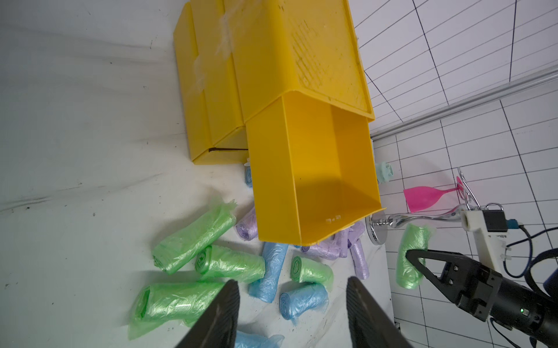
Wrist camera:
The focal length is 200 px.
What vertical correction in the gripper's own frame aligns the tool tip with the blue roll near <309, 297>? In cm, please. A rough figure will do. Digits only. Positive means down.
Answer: 29
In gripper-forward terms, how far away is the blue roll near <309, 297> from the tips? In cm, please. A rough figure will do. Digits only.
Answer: 18
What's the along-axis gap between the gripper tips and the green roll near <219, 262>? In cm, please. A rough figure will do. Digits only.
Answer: 13
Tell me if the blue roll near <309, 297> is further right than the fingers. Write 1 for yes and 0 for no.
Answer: 1
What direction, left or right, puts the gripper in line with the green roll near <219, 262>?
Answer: left
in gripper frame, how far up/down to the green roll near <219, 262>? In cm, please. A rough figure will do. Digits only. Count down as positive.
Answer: 14
